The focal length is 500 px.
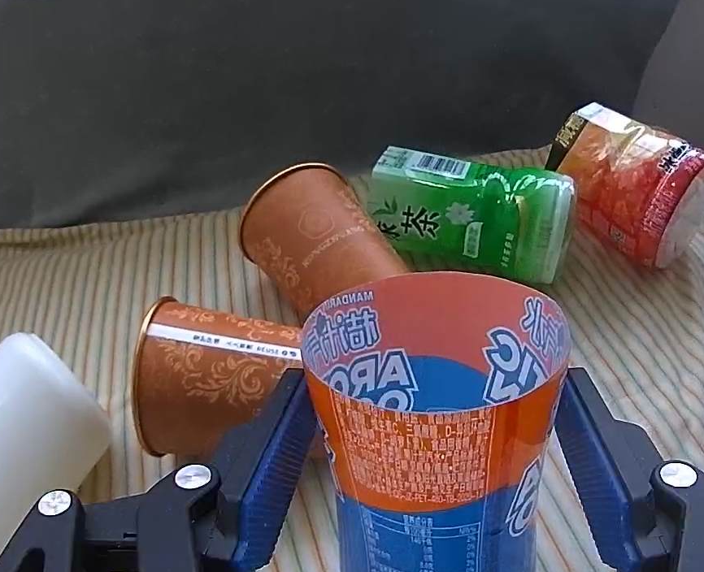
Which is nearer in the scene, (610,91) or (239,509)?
(239,509)

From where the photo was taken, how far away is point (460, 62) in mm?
383

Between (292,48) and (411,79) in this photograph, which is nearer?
(292,48)

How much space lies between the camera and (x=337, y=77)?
0.37m

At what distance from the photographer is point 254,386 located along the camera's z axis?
18.8 cm

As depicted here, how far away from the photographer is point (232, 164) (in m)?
0.40

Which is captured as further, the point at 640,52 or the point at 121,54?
the point at 640,52

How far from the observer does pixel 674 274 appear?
0.28 metres

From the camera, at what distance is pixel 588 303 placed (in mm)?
276

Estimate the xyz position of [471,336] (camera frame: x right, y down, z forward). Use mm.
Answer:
(28, 12, 114)

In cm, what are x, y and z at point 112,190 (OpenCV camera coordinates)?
(-20.0, -7.3, 37.4)

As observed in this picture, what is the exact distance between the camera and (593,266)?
0.30 m

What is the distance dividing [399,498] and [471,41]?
37.9cm

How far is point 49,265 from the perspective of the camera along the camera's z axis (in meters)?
0.33

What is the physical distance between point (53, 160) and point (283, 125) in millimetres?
196

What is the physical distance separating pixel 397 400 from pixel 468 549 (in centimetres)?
3.9

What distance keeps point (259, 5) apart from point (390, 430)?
12.97 inches

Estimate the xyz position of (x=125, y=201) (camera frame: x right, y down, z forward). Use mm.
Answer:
(-188, -65, 378)

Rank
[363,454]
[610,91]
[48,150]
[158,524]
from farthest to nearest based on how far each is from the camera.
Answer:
[610,91], [48,150], [363,454], [158,524]

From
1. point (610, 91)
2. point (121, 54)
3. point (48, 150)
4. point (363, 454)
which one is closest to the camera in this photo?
point (363, 454)

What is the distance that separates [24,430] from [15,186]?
0.27 m

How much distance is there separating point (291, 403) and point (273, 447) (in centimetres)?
1.5

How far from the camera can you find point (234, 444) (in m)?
0.10
